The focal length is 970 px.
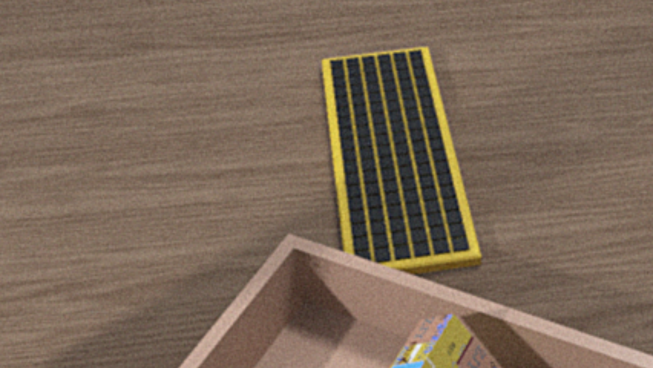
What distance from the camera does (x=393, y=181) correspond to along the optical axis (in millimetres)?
1002

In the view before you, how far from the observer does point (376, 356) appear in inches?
33.66

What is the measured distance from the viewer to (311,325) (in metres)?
0.891

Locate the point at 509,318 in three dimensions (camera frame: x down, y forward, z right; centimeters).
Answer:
(11.0, 77.6, 14.9)

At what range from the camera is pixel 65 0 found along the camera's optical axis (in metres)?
1.371

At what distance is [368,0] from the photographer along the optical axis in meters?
1.295

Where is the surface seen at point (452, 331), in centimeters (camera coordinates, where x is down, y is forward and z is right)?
(11.6, 74.7, 9.9)

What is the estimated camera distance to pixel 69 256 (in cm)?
100.1

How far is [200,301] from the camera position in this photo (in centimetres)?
93.5

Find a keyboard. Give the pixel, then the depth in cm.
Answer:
[396, 164], 102.5 cm

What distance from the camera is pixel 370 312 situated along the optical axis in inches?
34.25
